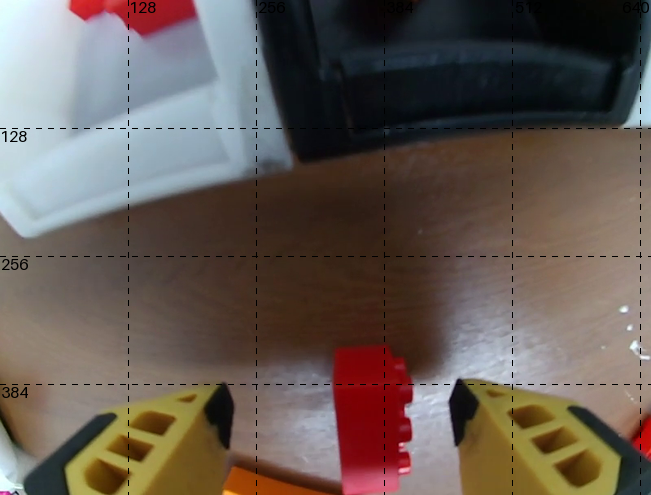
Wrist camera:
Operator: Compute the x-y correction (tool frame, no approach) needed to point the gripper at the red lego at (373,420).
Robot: Right: 0.009 m; down: 0.004 m.
